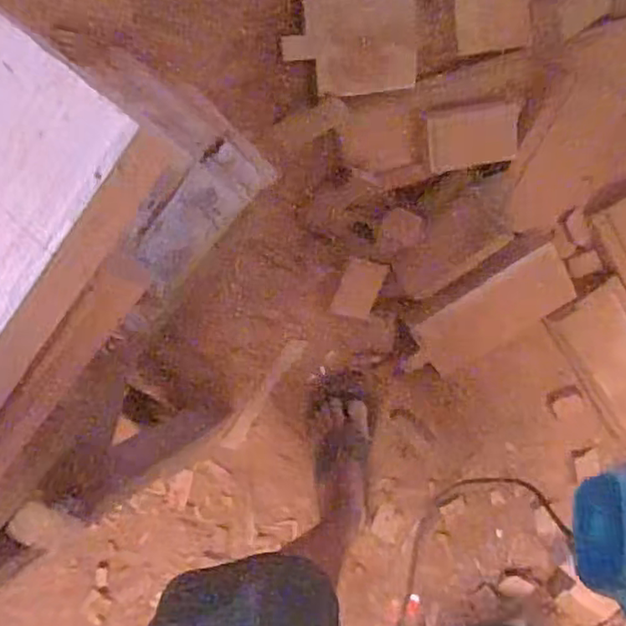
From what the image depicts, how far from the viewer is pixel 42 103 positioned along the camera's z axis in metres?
0.276

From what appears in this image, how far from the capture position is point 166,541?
1.272 m

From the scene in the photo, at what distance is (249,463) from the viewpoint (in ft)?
3.635

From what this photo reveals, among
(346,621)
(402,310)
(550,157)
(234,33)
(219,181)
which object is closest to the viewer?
(219,181)

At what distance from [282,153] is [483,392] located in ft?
1.618

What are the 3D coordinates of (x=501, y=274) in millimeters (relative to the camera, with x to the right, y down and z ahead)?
(284, -57, 980)

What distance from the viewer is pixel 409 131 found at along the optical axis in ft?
2.882

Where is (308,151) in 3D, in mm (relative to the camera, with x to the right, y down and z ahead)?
(-6, -221, 885)

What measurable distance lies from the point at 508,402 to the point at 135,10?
0.771 metres

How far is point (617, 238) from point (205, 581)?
74.9 centimetres

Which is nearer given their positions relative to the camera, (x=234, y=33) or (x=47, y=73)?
(x=47, y=73)

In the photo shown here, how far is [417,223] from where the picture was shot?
95.2cm

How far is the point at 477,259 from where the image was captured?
96.9 centimetres

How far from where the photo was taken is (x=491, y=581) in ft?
3.602

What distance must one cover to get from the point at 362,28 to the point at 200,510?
2.750 ft

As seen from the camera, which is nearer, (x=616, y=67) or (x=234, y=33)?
(x=234, y=33)

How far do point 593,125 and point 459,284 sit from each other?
298 millimetres

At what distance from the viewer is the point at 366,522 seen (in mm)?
1091

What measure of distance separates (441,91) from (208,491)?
29.90 inches

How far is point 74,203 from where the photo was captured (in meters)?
0.269

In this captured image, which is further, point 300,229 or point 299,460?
point 299,460

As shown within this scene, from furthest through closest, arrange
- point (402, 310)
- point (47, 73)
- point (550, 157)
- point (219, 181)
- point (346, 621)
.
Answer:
point (346, 621) > point (402, 310) > point (550, 157) > point (219, 181) > point (47, 73)

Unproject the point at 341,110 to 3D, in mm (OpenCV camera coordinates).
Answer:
(37, -270, 860)
